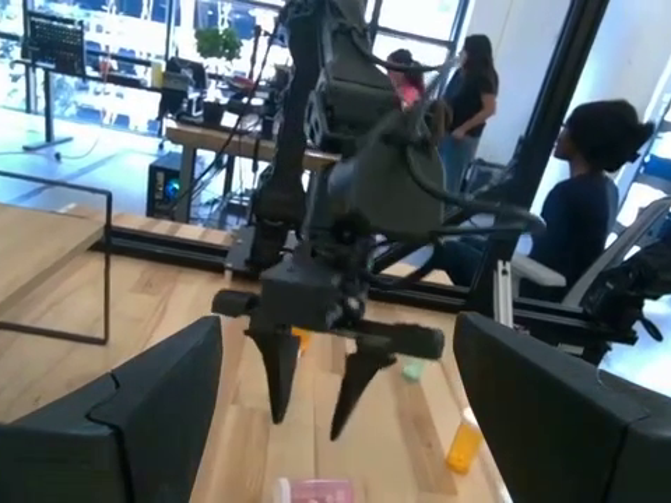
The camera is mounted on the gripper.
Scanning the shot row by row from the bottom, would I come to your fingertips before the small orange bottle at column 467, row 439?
No
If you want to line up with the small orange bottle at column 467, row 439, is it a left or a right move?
Right
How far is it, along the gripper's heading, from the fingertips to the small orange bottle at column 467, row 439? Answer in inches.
Roughly 9.6 in
